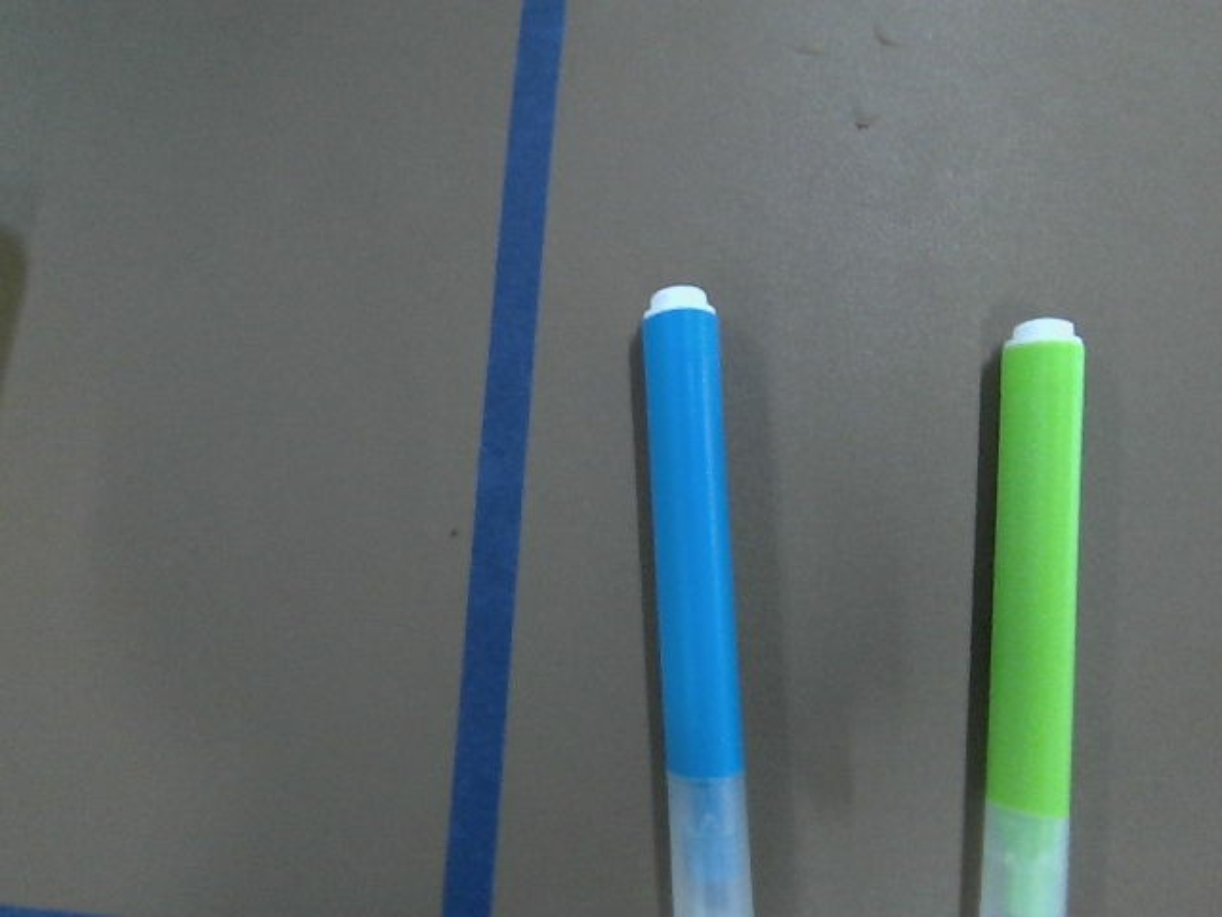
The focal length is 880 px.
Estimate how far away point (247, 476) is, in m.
0.190
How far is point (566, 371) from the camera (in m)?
0.192
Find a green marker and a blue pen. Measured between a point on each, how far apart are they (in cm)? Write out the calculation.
Green marker: at (1045, 354), depth ~ 17.7 cm
Blue pen: at (711, 854), depth ~ 16.7 cm
Offset across the image ~ 11.8 cm
Depth offset = 17.7 - 16.7 = 1.0 cm
Distance = sqrt(offset across the image**2 + depth offset**2) = sqrt(11.8**2 + 1.0**2) = 11.8 cm
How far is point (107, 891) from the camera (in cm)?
18.0
